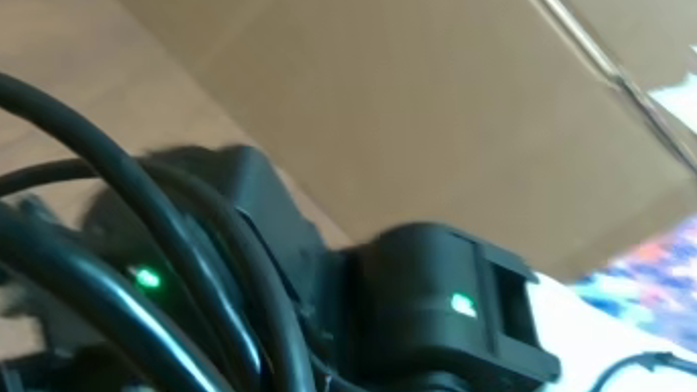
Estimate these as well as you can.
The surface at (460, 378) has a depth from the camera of 24 centimeters.
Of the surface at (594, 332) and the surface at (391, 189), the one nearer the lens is the surface at (594, 332).
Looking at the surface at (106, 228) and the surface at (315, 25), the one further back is the surface at (315, 25).
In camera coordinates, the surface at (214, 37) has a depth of 96 centimeters.
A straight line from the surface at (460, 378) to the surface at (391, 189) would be 77 centimeters long.
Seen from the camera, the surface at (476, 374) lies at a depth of 24 centimeters.
